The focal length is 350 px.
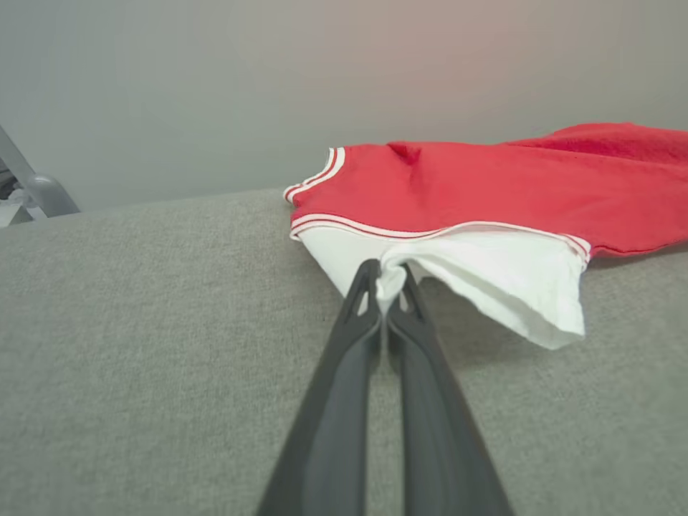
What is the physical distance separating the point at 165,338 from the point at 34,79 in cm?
42.1

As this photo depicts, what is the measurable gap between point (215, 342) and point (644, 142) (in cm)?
38.0

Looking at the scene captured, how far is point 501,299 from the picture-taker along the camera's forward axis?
13.8cm

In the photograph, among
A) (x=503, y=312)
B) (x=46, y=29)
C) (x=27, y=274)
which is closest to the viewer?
(x=503, y=312)

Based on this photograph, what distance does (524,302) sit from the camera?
13.7 centimetres

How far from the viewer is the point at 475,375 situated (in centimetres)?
16.4

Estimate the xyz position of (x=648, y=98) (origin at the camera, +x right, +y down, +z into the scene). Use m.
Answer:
(0.467, -0.245, 0.483)

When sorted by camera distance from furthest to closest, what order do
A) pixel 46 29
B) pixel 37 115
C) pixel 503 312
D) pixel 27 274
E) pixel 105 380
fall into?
1. pixel 37 115
2. pixel 46 29
3. pixel 27 274
4. pixel 105 380
5. pixel 503 312

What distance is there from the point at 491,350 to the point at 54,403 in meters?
0.21

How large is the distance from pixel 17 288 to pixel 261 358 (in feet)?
0.53

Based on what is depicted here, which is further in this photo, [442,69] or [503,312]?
[442,69]

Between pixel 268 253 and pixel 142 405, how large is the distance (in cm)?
10.3

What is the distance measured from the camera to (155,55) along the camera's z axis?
0.40 meters

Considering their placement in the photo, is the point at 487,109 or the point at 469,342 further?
the point at 487,109

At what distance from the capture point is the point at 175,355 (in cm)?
17.8

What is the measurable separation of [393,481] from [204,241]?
18.0 cm

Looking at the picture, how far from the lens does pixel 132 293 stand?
0.680 feet

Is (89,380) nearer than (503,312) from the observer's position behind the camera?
No

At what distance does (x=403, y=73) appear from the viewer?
431 millimetres

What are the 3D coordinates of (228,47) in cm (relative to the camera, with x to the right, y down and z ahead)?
(-13.1, -24.0, 39.5)

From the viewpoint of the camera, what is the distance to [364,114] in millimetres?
468

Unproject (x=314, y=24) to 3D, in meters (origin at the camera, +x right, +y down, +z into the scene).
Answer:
(-0.032, -0.263, 0.383)

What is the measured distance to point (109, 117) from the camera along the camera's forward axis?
444 millimetres
